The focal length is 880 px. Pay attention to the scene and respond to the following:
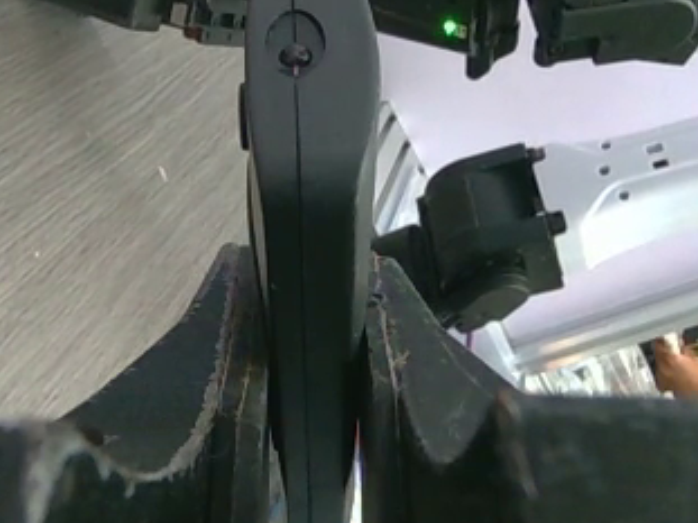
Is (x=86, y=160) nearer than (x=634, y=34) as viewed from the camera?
No

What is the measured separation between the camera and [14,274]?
0.328 m

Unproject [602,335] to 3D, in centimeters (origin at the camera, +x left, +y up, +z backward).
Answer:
(-24.8, -7.1, -87.8)

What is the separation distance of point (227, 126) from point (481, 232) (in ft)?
0.533

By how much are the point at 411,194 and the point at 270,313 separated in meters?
0.706

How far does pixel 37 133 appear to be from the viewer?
36.5 centimetres

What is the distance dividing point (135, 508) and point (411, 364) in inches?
2.07

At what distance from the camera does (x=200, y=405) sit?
8.3 centimetres

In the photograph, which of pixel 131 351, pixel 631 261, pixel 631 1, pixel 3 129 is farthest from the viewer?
pixel 631 261

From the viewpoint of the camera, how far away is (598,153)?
48.9cm

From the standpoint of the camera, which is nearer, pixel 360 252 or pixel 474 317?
pixel 360 252

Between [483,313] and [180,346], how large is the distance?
42.3cm

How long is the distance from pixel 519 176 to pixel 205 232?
6.99 inches

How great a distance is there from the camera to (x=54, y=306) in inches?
13.52

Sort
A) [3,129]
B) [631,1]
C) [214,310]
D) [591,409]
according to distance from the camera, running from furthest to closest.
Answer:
1. [3,129]
2. [631,1]
3. [214,310]
4. [591,409]

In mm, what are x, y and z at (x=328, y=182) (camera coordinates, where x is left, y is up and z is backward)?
(2, 8, -87)

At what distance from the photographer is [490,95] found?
0.818m

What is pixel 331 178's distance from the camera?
0.087 meters

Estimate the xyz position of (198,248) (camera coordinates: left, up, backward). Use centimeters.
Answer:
(7.6, 0.7, -44.9)

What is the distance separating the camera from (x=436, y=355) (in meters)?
0.098

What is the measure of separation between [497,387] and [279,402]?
0.098 feet

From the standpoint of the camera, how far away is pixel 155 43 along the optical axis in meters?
0.479

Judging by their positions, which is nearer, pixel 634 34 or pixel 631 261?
pixel 634 34
